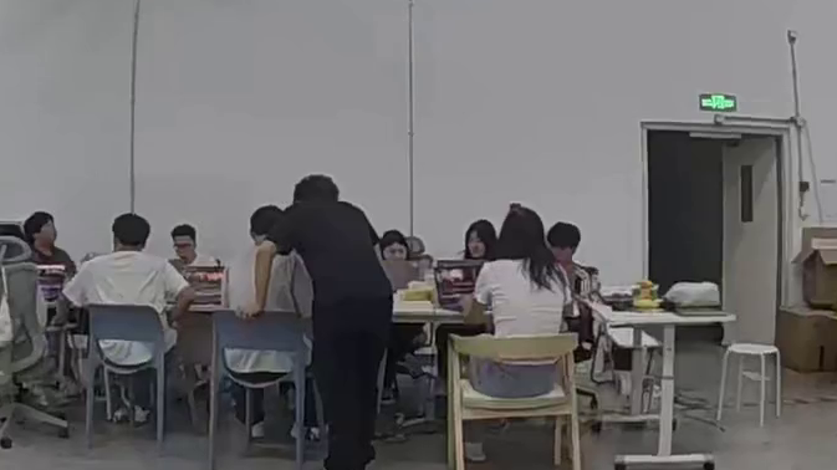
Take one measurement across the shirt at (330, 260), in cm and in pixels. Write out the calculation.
Real span: about 48.6 cm
Endpoints: (315, 201), (343, 306)
Span in pixels = sqrt((343 - 315)^2 + (306 - 201)^2) = 109 px
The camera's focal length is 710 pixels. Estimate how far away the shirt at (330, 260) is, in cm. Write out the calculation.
Depth = focal length * real span / span in pixels = 710 * 48.6 / 109 = 316.6 cm
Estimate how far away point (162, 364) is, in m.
3.448
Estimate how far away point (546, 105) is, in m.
6.013
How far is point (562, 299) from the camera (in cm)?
297.3
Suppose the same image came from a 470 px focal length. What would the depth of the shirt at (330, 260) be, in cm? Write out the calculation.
Depth = focal length * real span / span in pixels = 470 * 48.6 / 109 = 209.6 cm
